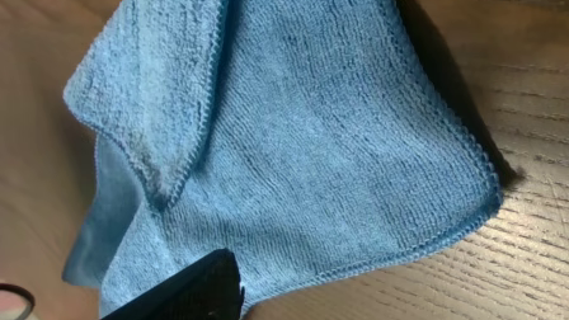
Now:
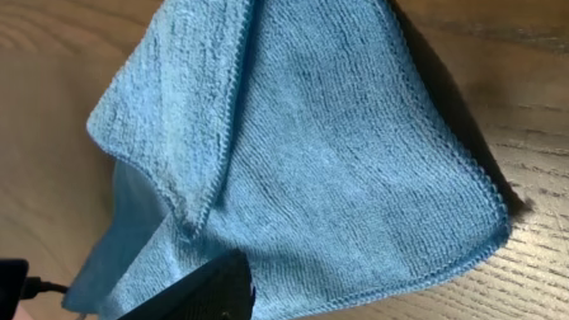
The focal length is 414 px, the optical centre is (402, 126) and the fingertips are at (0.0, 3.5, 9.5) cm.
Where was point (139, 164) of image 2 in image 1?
[112, 135]
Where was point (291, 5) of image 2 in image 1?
out of view
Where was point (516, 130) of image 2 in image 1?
[510, 94]
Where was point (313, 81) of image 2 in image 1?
[298, 46]
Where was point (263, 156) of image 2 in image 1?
[247, 126]
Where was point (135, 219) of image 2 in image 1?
[117, 193]
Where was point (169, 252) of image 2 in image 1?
[154, 233]
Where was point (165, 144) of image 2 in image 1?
[142, 114]
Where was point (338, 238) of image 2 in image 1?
[324, 210]
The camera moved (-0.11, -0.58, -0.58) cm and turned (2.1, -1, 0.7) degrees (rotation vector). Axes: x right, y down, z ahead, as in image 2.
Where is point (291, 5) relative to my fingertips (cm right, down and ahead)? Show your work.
Same point in image 1: out of view, so can't triangulate
Depth by eye ≈ 14.2 cm
Right of the camera = (x - centre x) * depth / focal length = (291 - 402) * 14.2 / 414 = -3.8 cm
Down from the camera = (y - centre y) * depth / focal length = (5 - 126) * 14.2 / 414 = -4.2 cm
From the fingertips = (right, down, depth) - fingertips = (-3.8, -4.2, 14.2) - (0.0, 3.5, 9.5) = (-3.8, -7.7, 4.7) cm
Between the fingers? no
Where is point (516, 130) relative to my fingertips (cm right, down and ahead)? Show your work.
Same point in image 1: (510, 94)
Lens distortion: small
With the camera's turn undone = (510, 94) rotated by (-2.1, 1, -0.7) degrees = (517, 108)
Shift in y = 108 - 130 = -22 px
Pixels from centre = 108 - 126 = -18 px
Depth = (focal length * move down - pixels from centre * move ahead) / shift = (414 * (-0.58) - (-18) * (-0.58)) / (-22) = (-240.12 - 10.44) / (-22) = -250.56 / (-22) = 11.4 cm
Right of the camera = (x - centre x) * depth / focal length = (516 - 402) * 11.4 / 414 = 3.1 cm
Down from the camera = (y - centre y) * depth / focal length = (130 - 126) * 11.4 / 414 = 0.1 cm
From the fingertips = (right, down, depth) - fingertips = (3.1, 0.1, 11.4) - (0.0, 3.5, 9.5) = (3.1, -3.4, 1.9) cm
Between the fingers? no
